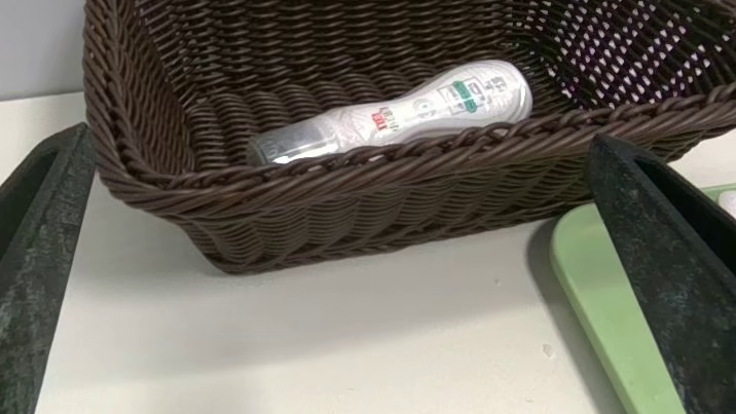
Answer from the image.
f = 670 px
how far away is the slim pale tube @ (396, 119) from point (663, 250)
Answer in centimeters.
23.8 centimetres
Tell me the distance from the camera to point (663, 250). Answer in centimeters.
10.3 centimetres
From where this photo was taken, how far away is the slim pale tube @ (396, 119)? Answer in centimeters.
33.4 centimetres
Can you tell how far point (457, 116) is from the camera? Answer in centimeters.
34.6 centimetres
From the camera's viewpoint, is point (360, 23) closer in than point (388, 281)?
No
Depth reading at point (687, 54)? Answer in centimeters.
34.0 centimetres
I want to know how far point (0, 176) is from the camera. Answer in centimeters.
36.4 centimetres
